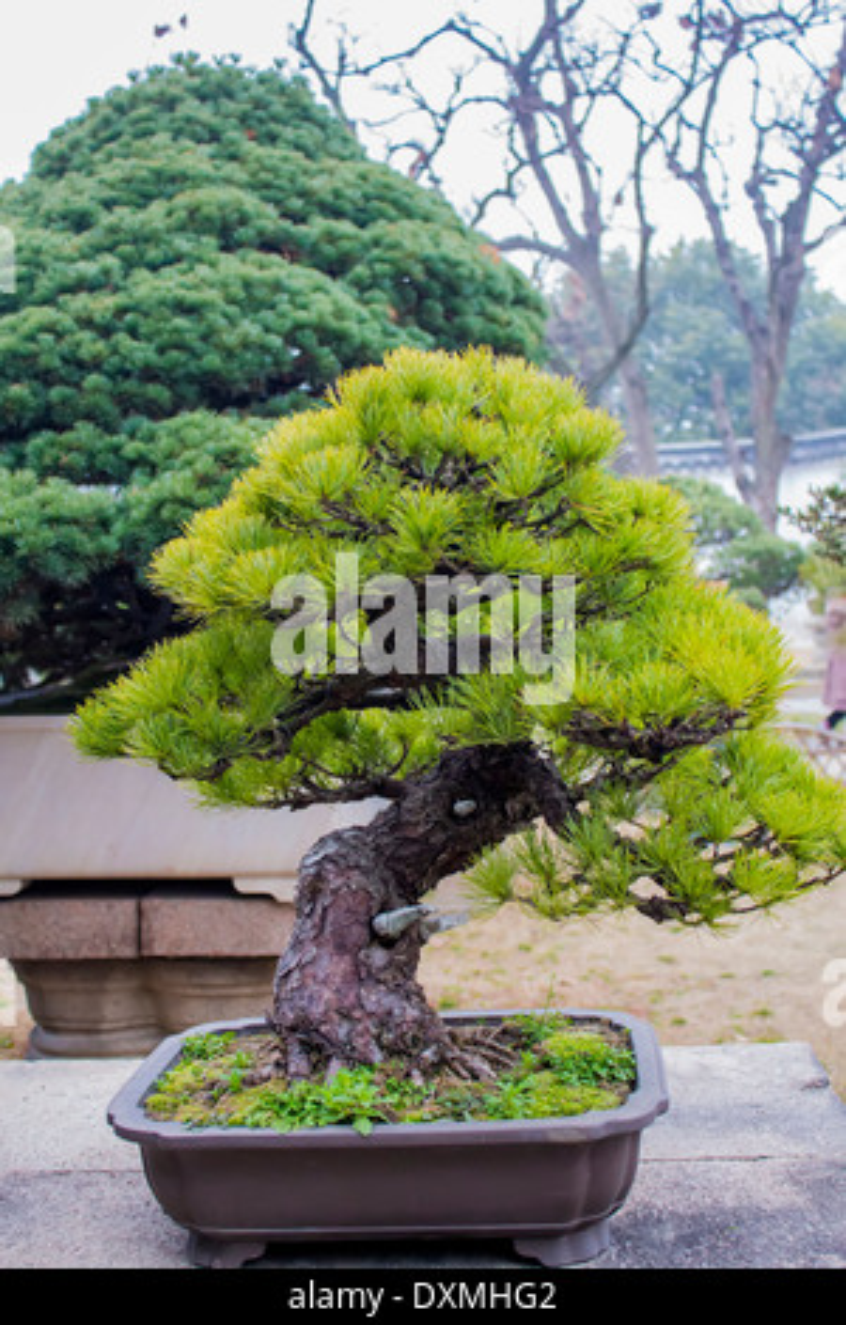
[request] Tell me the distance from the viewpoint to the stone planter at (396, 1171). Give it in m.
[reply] Roughly 1.96 meters
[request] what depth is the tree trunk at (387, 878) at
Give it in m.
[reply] Roughly 2.22 meters
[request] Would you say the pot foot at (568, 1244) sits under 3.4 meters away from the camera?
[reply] Yep
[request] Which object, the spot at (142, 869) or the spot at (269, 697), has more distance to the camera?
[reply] The spot at (142, 869)
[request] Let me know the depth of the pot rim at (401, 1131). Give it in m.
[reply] Roughly 1.94 meters
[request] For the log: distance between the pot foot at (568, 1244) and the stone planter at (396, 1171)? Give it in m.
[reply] Roughly 0.20 meters
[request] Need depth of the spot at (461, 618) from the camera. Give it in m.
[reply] Roughly 2.06 meters
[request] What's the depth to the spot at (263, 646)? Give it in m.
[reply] Roughly 2.13 meters
